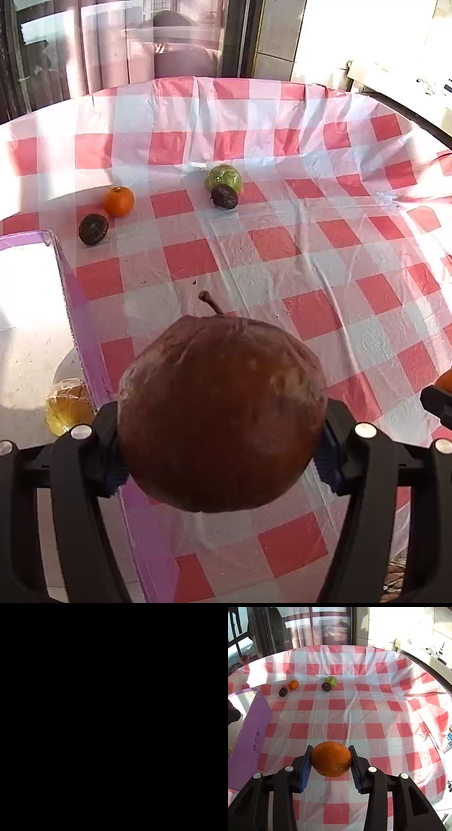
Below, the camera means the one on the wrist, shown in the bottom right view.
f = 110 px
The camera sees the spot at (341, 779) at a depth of 22.5 centimeters.
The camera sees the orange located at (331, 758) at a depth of 8.7 centimeters.
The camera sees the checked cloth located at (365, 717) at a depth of 34.6 centimeters.
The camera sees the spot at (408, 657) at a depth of 48.8 centimeters.
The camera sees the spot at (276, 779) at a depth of 5.6 centimeters.
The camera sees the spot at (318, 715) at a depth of 34.9 centimeters.
